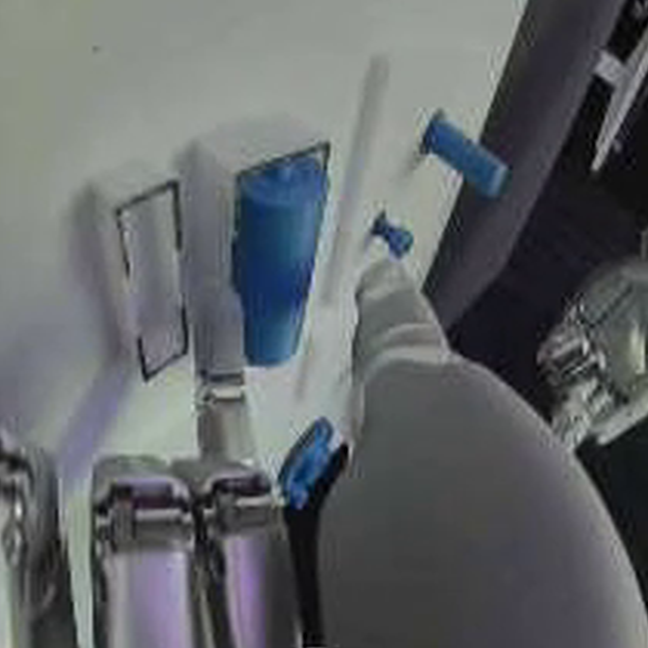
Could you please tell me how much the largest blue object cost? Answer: I can't tell its price from the photo.
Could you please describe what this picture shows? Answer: A robotic hand with metallic fingers and a grey padded part reaches toward a pale surface holding several blue objects and white rectangular pieces with dark outlines.
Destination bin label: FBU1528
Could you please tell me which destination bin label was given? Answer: FBU1528
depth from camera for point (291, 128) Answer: 13.4cm
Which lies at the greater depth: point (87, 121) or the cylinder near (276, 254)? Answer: the cylinder near (276, 254)
